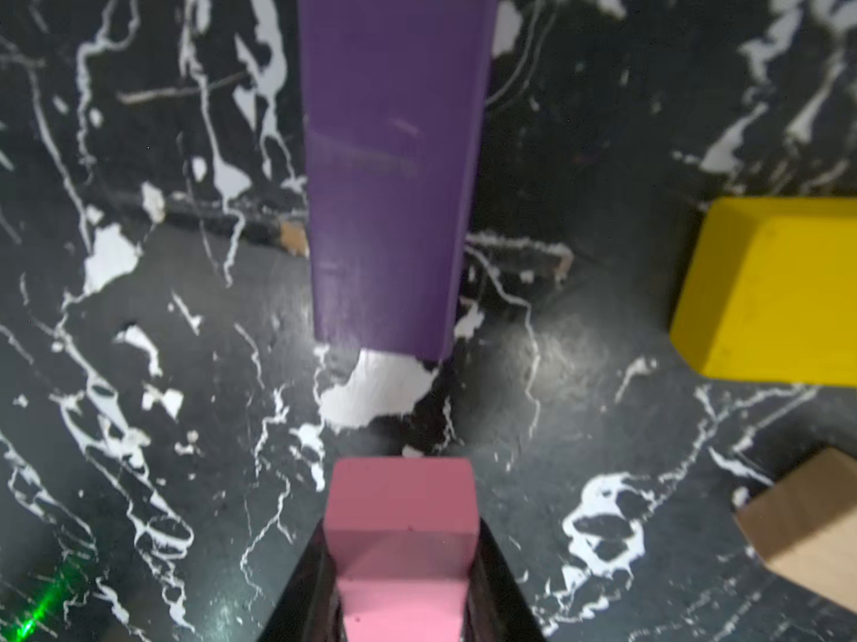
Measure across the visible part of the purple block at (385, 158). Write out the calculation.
Physical span: about 3.0 cm
Edge pixels: (305, 148), (475, 171)
Span in the image = sqrt((475 - 305)^2 + (171 - 148)^2) = 172 px
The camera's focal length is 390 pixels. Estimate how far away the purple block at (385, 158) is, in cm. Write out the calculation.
Distance = focal length * physical span / span in the image = 390 * 3.0 / 172 = 6.8 cm
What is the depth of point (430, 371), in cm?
10.1
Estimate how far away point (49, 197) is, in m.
0.095
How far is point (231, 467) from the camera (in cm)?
12.9
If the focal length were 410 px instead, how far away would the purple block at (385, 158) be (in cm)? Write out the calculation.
Distance = focal length * physical span / span in the image = 410 * 3.0 / 172 = 7.2 cm
